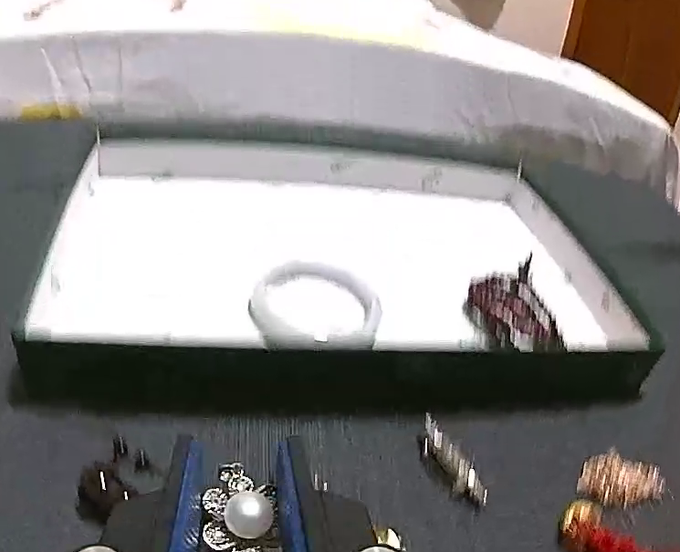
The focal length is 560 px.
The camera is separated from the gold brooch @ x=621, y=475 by 24 centimeters.
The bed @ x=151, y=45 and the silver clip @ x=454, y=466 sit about 51 centimeters from each other.
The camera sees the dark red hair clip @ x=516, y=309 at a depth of 32 centimeters.
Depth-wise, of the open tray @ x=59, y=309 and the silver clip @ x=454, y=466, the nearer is the silver clip.
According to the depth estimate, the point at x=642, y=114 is 69 centimeters from the camera.
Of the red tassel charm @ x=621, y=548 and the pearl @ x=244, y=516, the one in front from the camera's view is the pearl.
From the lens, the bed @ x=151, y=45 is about 54 centimeters away.
